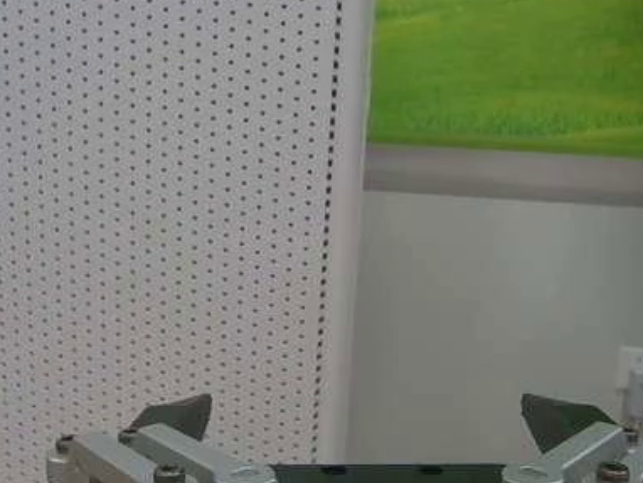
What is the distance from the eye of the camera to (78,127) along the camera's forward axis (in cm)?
70.4

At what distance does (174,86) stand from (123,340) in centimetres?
28.5

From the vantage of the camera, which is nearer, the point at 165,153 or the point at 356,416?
the point at 165,153

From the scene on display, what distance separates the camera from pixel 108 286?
73.3cm

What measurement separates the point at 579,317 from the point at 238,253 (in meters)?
0.765

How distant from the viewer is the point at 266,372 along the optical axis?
0.730 meters

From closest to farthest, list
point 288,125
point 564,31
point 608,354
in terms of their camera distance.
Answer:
point 288,125 → point 564,31 → point 608,354

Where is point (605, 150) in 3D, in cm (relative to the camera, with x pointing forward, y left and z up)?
(115.0, -49.6, 15.9)

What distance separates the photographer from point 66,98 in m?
0.700

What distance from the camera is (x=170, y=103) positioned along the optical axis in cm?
68.9

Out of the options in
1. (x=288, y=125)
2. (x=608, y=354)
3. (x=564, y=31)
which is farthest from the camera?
(x=608, y=354)

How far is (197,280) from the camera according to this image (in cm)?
72.0

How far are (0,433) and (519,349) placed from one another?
876 mm

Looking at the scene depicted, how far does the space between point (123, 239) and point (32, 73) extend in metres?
0.197

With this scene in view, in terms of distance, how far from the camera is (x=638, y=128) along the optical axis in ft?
3.728

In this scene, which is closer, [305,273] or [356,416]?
[305,273]

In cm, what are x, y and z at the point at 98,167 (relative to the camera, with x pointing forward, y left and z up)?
(71.0, 23.7, 7.8)

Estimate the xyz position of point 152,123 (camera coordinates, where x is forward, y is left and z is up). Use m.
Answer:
(0.694, 0.176, 0.122)

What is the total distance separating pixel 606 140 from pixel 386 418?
65.8 centimetres

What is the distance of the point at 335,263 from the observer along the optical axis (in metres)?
0.708

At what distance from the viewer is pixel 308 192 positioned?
69.0cm

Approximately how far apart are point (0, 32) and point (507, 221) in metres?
0.854
